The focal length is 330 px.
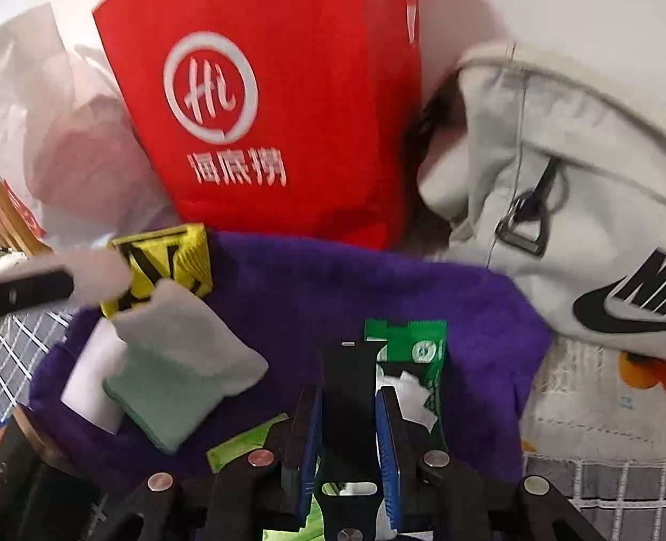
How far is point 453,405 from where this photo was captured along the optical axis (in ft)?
0.537

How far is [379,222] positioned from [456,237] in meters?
0.059

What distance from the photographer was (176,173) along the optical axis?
0.267 m

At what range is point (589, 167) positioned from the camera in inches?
5.18

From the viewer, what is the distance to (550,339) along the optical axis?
6.34 inches

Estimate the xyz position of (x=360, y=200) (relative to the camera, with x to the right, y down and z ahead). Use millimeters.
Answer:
(18, -47, 216)

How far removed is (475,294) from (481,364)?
0.047 meters

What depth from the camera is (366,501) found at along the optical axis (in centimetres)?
9.3

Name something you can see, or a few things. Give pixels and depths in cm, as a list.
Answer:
- black watch strap (348, 419): 11.0 cm
- opened green packet (417, 355): 19.4 cm
- white Nike bag (610, 205): 13.0 cm
- purple towel (316, 280): 24.3 cm

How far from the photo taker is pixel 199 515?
0.060 metres

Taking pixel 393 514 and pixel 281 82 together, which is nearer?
pixel 393 514

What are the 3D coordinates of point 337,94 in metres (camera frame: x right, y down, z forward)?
(0.001, -0.100, 0.168)

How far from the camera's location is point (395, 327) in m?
0.212

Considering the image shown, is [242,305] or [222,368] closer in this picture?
[222,368]

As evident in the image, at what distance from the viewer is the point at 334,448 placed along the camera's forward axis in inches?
4.15

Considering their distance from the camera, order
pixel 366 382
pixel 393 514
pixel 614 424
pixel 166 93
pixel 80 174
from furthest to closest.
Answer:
pixel 80 174 → pixel 166 93 → pixel 614 424 → pixel 366 382 → pixel 393 514

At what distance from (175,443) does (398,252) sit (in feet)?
0.707

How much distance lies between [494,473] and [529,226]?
5.44 inches
